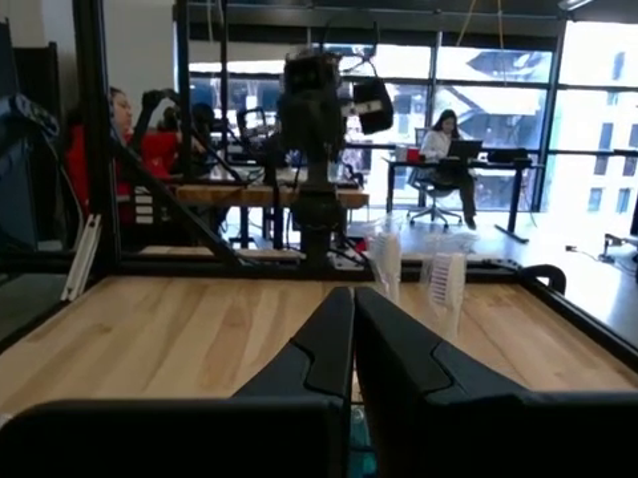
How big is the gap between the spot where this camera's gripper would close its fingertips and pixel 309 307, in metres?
0.544

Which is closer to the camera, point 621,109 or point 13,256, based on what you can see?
point 13,256

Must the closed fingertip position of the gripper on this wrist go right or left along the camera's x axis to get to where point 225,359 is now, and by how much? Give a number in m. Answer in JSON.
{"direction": "left", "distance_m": 0.118}

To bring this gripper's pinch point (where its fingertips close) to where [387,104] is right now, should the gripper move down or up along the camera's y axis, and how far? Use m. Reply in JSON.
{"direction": "up", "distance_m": 0.179}

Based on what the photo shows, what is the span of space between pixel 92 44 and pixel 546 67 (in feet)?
14.940

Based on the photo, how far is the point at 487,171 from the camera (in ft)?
13.326

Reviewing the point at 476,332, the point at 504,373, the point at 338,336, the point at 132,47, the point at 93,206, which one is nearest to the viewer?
the point at 338,336

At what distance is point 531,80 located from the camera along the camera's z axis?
420.0cm

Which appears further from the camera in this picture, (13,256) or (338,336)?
(13,256)

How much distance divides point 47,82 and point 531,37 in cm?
430.3

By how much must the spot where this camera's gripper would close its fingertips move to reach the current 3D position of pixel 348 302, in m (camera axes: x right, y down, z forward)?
(-0.004, -0.004, -0.015)

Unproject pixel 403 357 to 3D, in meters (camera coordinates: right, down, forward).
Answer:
(0.014, 0.019, 0.070)

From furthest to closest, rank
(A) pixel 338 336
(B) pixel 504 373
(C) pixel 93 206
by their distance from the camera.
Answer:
(C) pixel 93 206
(B) pixel 504 373
(A) pixel 338 336

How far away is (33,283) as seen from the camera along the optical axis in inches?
27.74

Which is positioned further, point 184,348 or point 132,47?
point 132,47

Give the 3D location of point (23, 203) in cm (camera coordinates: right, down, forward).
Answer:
(-229.3, -27.3, 331.6)

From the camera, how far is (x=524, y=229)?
4.181 m

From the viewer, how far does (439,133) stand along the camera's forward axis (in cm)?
370.2

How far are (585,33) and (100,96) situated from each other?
4.736m

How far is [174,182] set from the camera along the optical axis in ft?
5.986

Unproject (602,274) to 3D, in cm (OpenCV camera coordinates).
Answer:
(212.3, 26.4, 320.8)

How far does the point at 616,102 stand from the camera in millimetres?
4140

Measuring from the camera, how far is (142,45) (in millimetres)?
3402

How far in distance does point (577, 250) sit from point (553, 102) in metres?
1.528

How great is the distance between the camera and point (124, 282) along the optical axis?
72.0 cm

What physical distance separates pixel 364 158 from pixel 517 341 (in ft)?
11.949

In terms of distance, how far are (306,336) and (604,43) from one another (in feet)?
16.868
